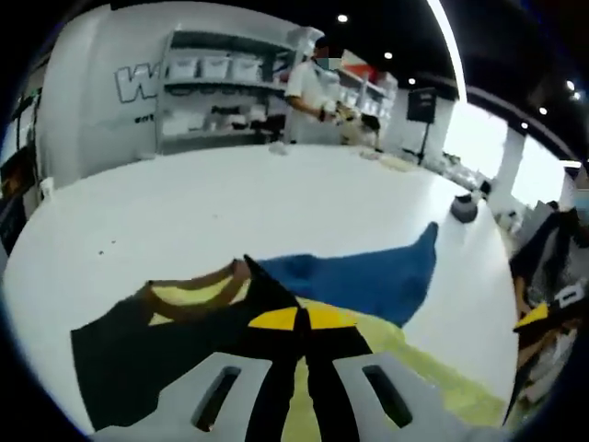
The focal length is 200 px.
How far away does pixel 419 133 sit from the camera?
3628 millimetres

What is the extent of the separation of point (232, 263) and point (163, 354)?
0.147 m

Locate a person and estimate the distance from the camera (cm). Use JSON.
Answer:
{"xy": [308, 87], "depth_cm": 114.9}

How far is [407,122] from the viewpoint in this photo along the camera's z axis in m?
3.824

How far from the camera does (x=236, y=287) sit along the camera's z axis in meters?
0.201

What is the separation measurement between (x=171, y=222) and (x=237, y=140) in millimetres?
2261

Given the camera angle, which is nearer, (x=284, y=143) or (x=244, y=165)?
(x=244, y=165)

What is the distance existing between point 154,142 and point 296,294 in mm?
2408

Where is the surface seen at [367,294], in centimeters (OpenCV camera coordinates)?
(8.8, 9.5, 22.7)

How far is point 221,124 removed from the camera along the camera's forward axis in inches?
73.05

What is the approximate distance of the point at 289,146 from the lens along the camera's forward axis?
3.298 feet

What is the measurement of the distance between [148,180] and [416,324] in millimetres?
692

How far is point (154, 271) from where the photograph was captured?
0.662 feet

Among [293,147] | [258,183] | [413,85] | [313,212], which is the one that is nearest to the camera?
[313,212]

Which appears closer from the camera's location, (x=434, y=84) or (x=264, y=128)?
(x=264, y=128)

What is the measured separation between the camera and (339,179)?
0.634m

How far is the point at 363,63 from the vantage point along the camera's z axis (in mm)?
3236

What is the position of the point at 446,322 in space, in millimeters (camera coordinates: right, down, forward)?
(210, 145, 187)
